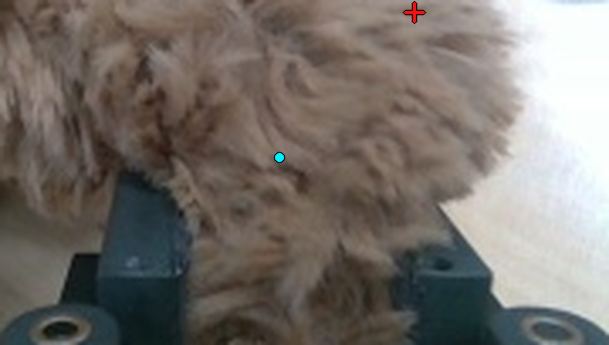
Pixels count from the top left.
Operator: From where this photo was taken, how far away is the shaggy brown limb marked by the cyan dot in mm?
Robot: 84 millimetres
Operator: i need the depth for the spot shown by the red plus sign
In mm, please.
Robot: 94 millimetres
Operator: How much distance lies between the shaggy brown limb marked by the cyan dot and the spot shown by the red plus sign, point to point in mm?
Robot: 27 millimetres
